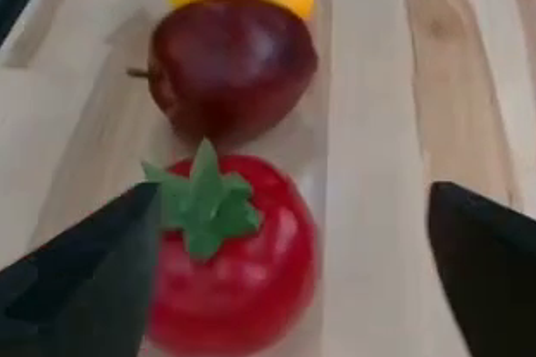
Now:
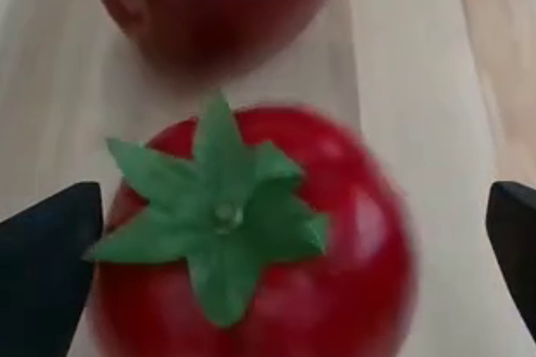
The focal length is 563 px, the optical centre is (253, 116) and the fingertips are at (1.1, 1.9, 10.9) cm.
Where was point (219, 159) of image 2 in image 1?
[205, 179]
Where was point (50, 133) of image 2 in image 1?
[109, 178]
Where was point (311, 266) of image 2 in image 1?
[252, 240]
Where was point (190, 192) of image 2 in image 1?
[187, 195]
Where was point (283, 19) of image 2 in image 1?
[266, 107]
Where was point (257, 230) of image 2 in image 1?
[223, 217]
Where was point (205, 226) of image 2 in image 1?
[195, 214]
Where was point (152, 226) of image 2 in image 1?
[166, 213]
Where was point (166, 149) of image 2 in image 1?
[175, 171]
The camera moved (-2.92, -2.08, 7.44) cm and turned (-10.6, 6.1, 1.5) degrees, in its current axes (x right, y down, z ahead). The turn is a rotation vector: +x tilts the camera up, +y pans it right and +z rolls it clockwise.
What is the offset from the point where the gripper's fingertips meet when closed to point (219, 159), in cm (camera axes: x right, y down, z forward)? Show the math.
Match in image 1: (205, 179)
Lens distortion: small
With the camera's turn undone = (205, 179) rotated by (10.6, -6.1, -1.5) degrees = (144, 77)
Disparity in y = 77 - 159 = -82 px
Pixels from centre = 77 - 116 = -39 px
Depth = (focal length * move down - pixels from centre * move ahead) / disparity = (563 * (-2.08) - (-39) * 7.44) / (-82) = (-1171.04 - (-290.16)) / (-82) = -880.88 / (-82) = 10.7 cm
Right of the camera = (x - centre x) * depth / focal length = (219 - 253) * 10.7 / 563 = -0.6 cm
Down from the camera = (y - centre y) * depth / focal length = (159 - 116) * 10.7 / 563 = 0.8 cm
Offset = (right, down, depth) - fingertips = (-0.6, 0.8, 10.7) - (1.1, 1.9, 10.9) = (-1.7, -1.1, -0.2) cm
If I closed now, would that point be between the fingertips? maybe
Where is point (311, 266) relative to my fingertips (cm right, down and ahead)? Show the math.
Match in image 1: (252, 240)
Lens distortion: small
With the camera's turn undone = (252, 240) rotated by (10.6, -6.1, -1.5) degrees = (194, 135)
Disparity in y = 135 - 266 = -131 px
Pixels from centre = 135 - 116 = 19 px
Depth = (focal length * move down - pixels from centre * move ahead) / disparity = (563 * (-2.08) - 19 * 7.44) / (-131) = (-1171.04 - 141.36) / (-131) = -1312.4 / (-131) = 10.0 cm
Right of the camera = (x - centre x) * depth / focal length = (311 - 253) * 10.0 / 563 = 1.0 cm
Down from the camera = (y - centre y) * depth / focal length = (266 - 116) * 10.0 / 563 = 2.7 cm
Offset = (right, down, depth) - fingertips = (1.0, 2.7, 10.0) - (1.1, 1.9, 10.9) = (-0.1, 0.8, -0.9) cm
If I closed now, would that point be between the fingertips? yes
